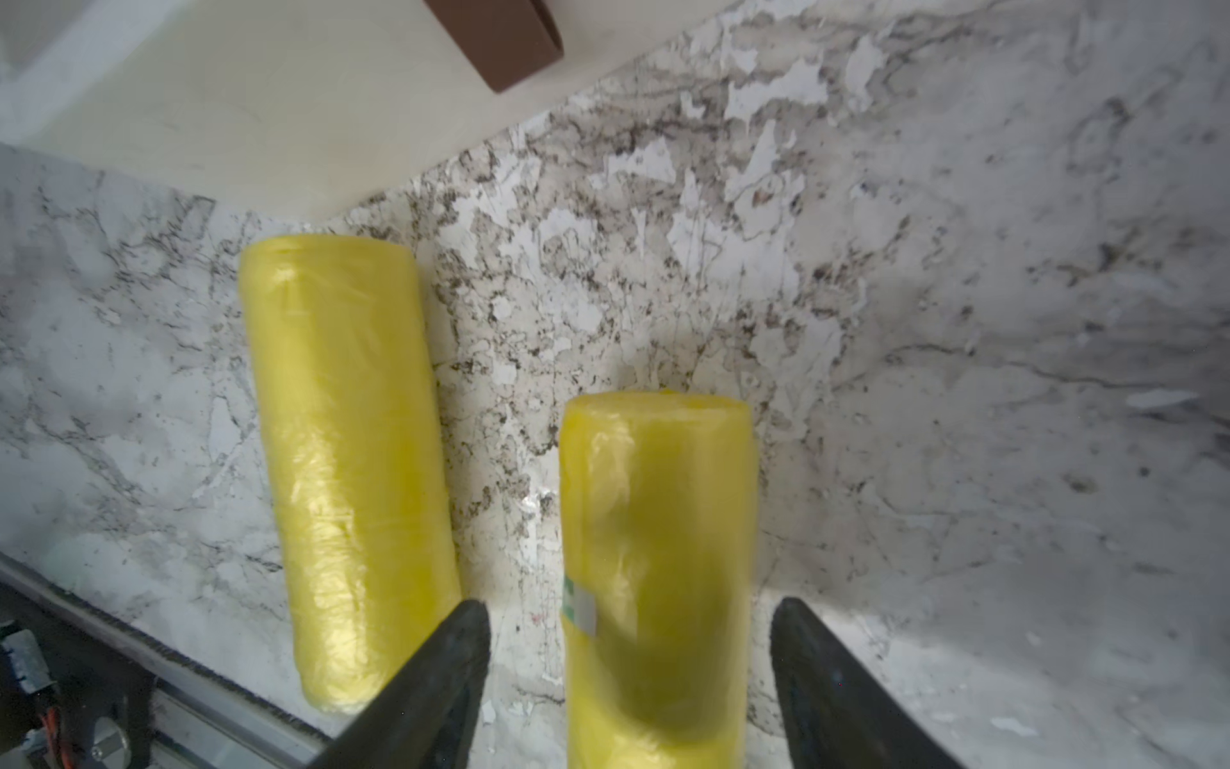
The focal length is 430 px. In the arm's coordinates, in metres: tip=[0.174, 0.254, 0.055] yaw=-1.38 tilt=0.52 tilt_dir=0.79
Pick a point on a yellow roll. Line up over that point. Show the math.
Yellow roll: at (327, 289)
Where the gripper would land: (621, 626)
Error right in the image ≈ -0.092 m
Error up in the image ≈ 0.074 m
Image right, in the arm's axes = (cos(yaw), sin(yaw)) = (cos(-1.38), sin(-1.38)) = (0.190, -0.982)
Image up, in the arm's axes = (-sin(yaw), cos(yaw)) = (0.982, 0.190)
Move = error right × image right + error up × image up = -0.092 × (0.190, -0.982) + 0.074 × (0.982, 0.190) = (0.055, 0.104) m
Goal = tip + move = (0.174, 0.254) + (0.055, 0.104) = (0.229, 0.358) m
Distance to move = √(0.055² + 0.104²) = 0.118 m
Lined up before the move (within 0.02 m)? 0.118 ≥ 0.02, so no
